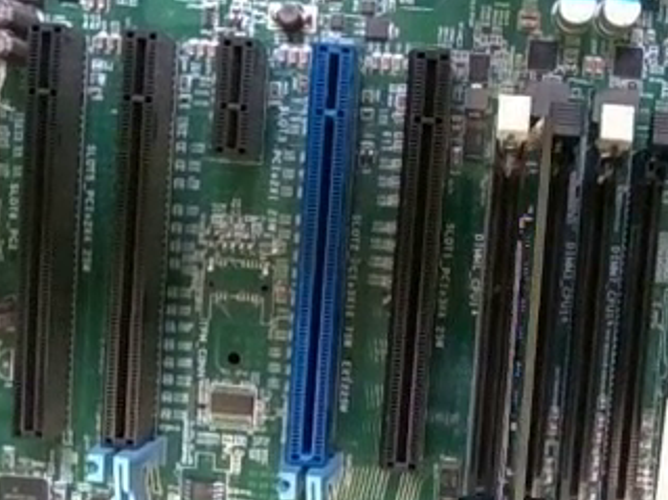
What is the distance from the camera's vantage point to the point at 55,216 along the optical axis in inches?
7.41

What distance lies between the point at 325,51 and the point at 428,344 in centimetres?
6.6

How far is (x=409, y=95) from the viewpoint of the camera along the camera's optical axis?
6.89 inches

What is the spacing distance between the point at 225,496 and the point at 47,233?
0.231 feet

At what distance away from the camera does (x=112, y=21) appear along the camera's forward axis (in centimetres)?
19.3

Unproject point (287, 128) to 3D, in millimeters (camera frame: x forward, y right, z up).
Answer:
(188, -10, 27)

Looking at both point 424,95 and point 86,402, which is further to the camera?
point 86,402

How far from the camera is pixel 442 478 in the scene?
18.3cm

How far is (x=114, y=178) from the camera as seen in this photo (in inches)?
7.62

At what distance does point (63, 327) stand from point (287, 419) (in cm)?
5.5

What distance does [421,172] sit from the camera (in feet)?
0.578

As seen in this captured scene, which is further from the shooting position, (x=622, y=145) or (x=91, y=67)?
(x=91, y=67)

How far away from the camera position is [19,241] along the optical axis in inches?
7.54

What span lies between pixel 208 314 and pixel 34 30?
71 mm

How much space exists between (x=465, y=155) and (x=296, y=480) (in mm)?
79

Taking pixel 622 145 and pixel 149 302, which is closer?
pixel 622 145

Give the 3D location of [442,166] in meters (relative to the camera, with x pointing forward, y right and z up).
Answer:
(0.177, 0.024, 0.018)

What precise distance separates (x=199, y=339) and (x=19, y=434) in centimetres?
4.4

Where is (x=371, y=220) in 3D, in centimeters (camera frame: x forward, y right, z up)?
(18.5, 0.9, 0.6)

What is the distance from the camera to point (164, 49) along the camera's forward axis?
185mm

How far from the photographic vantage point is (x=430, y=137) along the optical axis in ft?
0.576
